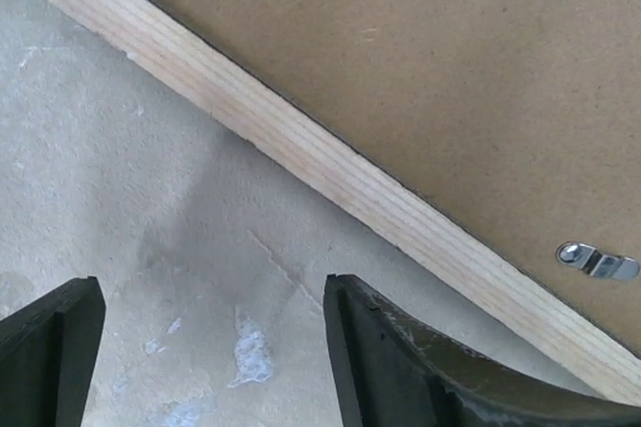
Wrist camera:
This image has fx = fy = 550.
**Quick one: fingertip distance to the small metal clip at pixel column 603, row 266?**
4.5 inches

